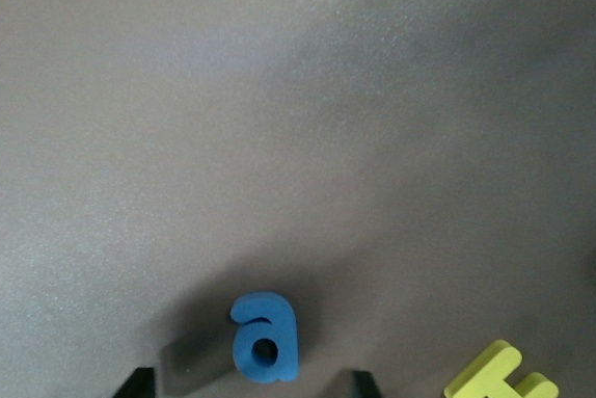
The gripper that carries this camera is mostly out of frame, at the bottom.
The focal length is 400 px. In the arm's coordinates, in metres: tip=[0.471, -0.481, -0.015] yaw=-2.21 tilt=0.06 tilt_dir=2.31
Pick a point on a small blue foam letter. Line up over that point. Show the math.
Small blue foam letter: pixel (267, 338)
Where the gripper would land: (253, 395)
Gap right in the picture ~ 0.007 m
Gap up in the picture ~ 0.028 m
Picture right, in the arm's axes = (cos(yaw), sin(yaw)) = (cos(-2.21), sin(-2.21)) = (-0.597, -0.803)
Picture up, in the arm's axes = (-sin(yaw), cos(yaw)) = (0.803, -0.597)
Move = gap right * picture right + gap up * picture up = 0.007 * (-0.597, -0.803) + 0.028 * (0.803, -0.597) = (0.018, -0.022) m
Goal = tip + move = (0.471, -0.481) + (0.018, -0.022) = (0.489, -0.503) m
Distance to move = sqrt(0.018**2 + (-0.022)**2) = 0.028 m
Already lined up (within 0.02 m)? 0.028 >= 0.02, so no
